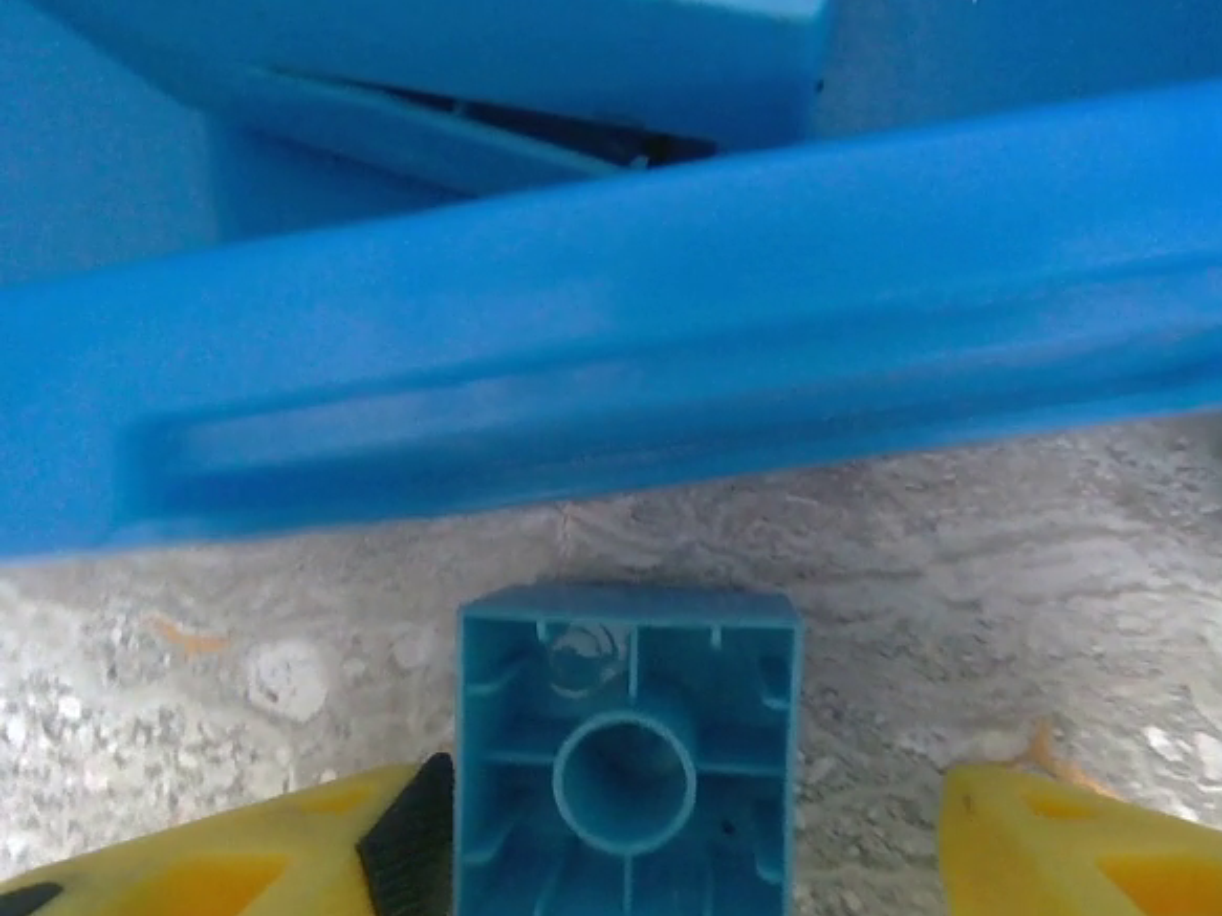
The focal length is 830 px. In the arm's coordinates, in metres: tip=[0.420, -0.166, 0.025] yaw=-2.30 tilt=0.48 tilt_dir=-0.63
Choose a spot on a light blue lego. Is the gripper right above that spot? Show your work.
Light blue lego: at (655, 866)
Going straight down, the gripper lands at: (692, 811)
Error right in the image: about -0.003 m
Error up in the image: about -0.003 m
Image right, in the arm's axes = (cos(yaw), sin(yaw)) = (cos(-2.30), sin(-2.30)) = (-0.666, -0.746)
Image up, in the arm's axes = (-sin(yaw), cos(yaw)) = (0.746, -0.666)
Move = error right * image right + error up * image up = -0.003 * (-0.666, -0.746) + (-0.003) * (0.746, -0.666) = (0.000, 0.004) m
New position = tip + move = (0.420, -0.166) + (0.000, 0.004) = (0.420, -0.162) m
Length of the move = sqrt(0.000^2 + 0.004^2) = 0.004 m
Lined up (within 0.02 m)? 0.004 < 0.02, so yes
